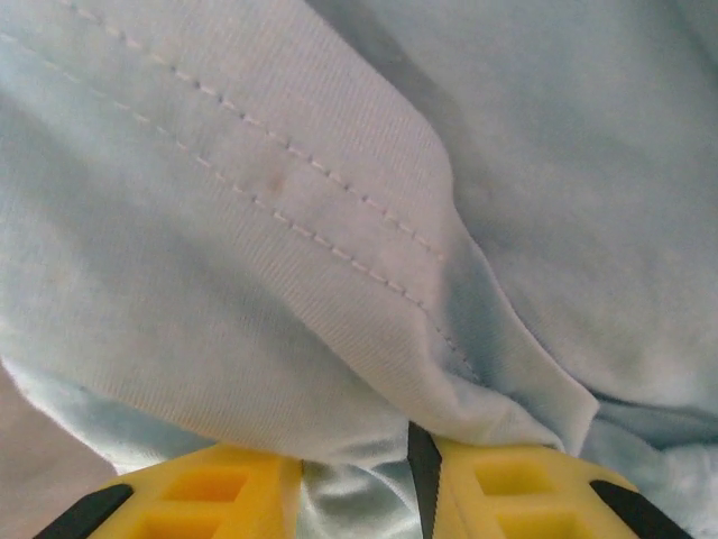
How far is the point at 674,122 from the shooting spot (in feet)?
0.24

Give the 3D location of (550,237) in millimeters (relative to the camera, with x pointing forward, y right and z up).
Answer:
(80, 36, 6)

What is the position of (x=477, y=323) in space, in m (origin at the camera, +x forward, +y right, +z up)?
(0.082, 0.023, -0.010)

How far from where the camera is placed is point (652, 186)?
78 mm

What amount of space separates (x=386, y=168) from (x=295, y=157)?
14mm

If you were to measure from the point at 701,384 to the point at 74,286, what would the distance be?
0.12 meters

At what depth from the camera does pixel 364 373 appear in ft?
0.24

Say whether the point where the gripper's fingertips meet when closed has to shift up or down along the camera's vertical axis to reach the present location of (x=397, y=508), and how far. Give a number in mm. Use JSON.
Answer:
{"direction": "down", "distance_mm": 20}

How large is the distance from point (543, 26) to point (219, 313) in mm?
69

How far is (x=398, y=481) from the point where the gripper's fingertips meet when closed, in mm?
14

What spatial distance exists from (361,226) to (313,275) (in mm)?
11

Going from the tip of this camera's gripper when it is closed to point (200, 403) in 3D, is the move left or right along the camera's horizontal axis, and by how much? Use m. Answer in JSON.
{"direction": "left", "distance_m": 0.027}

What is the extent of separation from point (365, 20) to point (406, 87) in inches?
0.46

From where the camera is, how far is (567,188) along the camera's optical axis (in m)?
0.08

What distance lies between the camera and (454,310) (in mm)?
81

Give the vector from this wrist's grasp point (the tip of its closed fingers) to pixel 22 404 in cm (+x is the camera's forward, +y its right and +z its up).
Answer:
(0.7, -7.7, 0.4)

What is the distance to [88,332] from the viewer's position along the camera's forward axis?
69 mm

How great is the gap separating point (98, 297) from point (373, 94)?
2.10 inches

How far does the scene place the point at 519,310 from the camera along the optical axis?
83 mm

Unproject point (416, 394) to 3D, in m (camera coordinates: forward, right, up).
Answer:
(0.074, 0.011, -0.021)

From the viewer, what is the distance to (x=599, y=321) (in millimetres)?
83

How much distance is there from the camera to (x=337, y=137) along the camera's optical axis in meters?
0.07

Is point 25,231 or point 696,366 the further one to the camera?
point 696,366
